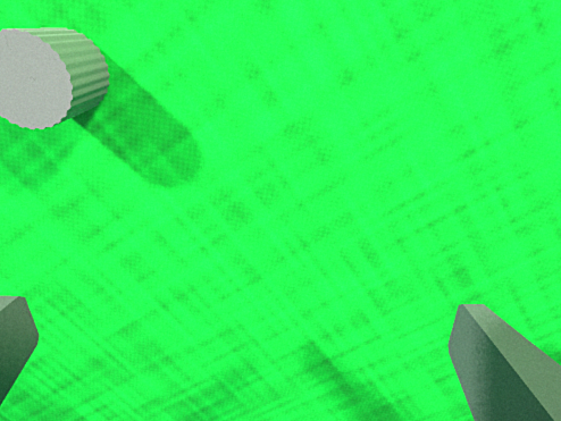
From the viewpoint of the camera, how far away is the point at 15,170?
13.6cm

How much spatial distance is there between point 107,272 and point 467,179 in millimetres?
139

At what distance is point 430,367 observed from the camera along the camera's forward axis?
0.18 metres

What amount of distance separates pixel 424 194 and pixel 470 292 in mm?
49

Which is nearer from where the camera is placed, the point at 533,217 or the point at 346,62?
the point at 346,62

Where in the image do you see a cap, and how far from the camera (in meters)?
(40, 75), 0.099 meters

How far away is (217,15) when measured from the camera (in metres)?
0.12

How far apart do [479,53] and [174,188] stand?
0.351 feet

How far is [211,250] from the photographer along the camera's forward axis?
15.1cm

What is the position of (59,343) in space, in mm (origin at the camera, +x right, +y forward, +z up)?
(-97, 169, -58)

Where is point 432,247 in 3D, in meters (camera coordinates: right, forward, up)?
(0.057, 0.151, -0.014)

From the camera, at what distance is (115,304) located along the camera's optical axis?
0.16 m

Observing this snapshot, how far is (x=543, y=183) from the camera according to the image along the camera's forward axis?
0.462ft

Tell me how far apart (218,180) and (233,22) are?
0.165ft

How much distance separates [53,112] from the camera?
103 millimetres

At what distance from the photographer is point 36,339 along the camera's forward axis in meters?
0.09
